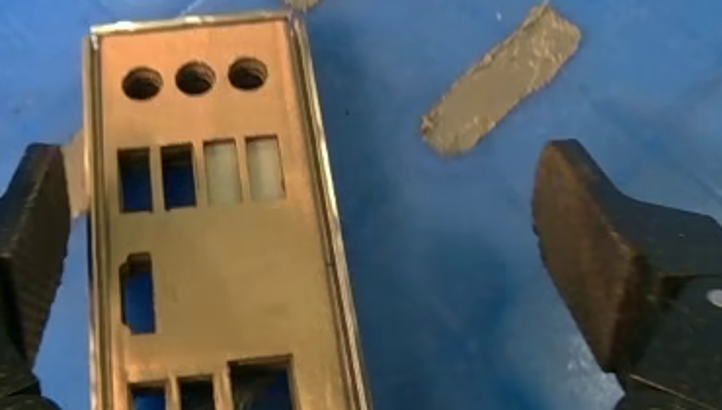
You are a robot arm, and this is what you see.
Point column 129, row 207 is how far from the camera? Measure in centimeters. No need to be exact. ~18 cm
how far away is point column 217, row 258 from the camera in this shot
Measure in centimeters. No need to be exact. ~17 cm
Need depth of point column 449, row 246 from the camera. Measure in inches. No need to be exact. ~8 in
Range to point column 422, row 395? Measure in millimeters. ~186 mm
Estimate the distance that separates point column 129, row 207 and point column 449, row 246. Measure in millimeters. ~73 mm
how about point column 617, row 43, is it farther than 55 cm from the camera no
